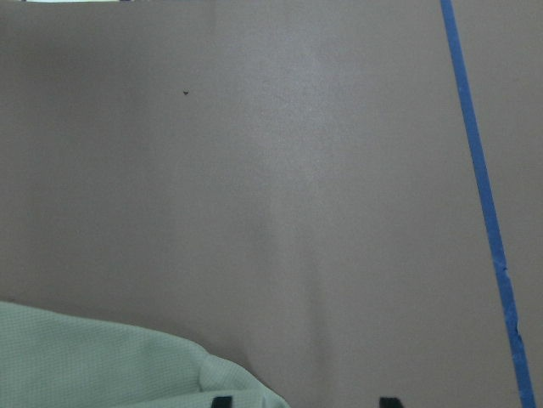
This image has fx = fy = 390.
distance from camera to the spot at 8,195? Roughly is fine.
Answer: roughly 10 in
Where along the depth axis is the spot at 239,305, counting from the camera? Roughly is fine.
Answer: roughly 10 in
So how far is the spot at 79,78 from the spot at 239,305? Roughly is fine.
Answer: roughly 8 in
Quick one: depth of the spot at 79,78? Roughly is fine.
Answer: roughly 11 in
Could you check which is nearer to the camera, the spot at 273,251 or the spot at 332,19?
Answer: the spot at 273,251
